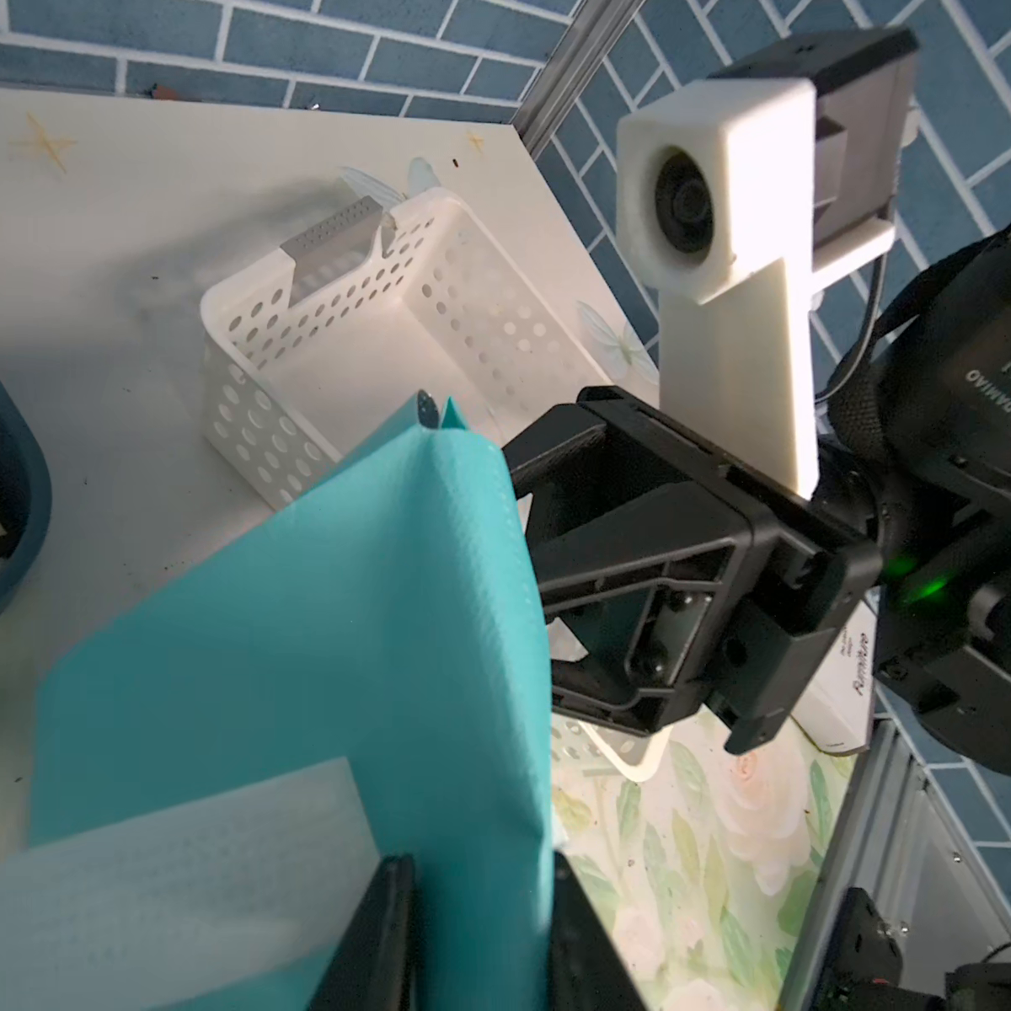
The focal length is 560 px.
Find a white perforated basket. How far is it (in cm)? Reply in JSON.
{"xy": [387, 307], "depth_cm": 41.0}
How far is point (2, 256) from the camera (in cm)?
28.2
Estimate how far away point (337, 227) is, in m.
0.300
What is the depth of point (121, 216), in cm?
32.4
